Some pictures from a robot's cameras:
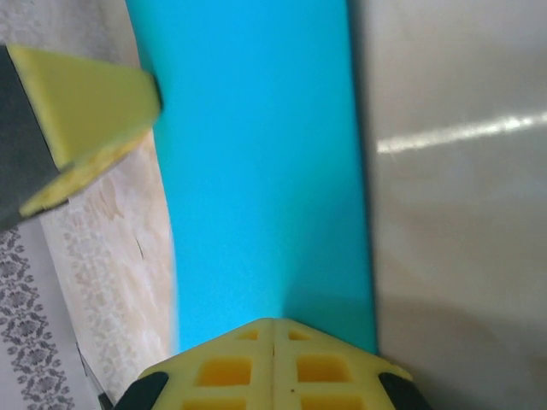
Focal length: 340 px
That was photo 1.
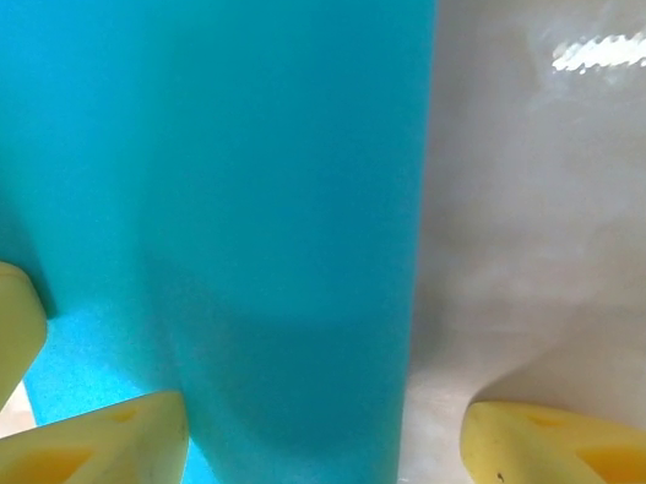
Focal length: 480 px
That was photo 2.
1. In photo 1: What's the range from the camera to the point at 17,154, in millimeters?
88 millimetres
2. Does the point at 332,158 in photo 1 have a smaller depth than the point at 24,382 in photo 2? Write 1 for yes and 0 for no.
1
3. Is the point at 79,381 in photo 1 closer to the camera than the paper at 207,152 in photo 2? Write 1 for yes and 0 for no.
0
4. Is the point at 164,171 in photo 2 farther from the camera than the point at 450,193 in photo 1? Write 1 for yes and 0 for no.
1
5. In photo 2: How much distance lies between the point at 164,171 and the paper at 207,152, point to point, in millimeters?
8 millimetres
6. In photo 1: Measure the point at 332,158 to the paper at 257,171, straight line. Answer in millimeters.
24 millimetres
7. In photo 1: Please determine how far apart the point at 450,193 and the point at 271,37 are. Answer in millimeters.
47 millimetres
